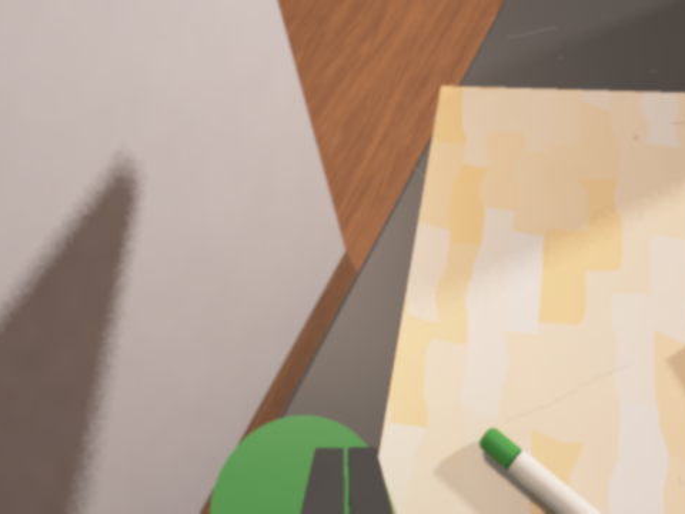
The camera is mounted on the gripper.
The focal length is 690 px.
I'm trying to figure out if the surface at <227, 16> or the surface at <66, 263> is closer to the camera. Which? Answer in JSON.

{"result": "surface at <66, 263>"}

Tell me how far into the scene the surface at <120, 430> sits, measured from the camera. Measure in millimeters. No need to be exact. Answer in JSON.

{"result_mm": 670}

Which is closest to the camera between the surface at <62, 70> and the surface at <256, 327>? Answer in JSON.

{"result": "surface at <62, 70>"}

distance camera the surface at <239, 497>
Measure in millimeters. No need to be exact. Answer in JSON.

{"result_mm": 168}

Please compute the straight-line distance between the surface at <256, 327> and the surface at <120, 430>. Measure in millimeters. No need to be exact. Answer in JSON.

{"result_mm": 242}

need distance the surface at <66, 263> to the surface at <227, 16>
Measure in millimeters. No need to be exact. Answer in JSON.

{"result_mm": 264}

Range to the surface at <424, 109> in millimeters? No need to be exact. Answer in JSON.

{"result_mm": 1206}

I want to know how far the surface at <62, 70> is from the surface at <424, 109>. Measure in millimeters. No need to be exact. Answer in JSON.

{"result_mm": 819}

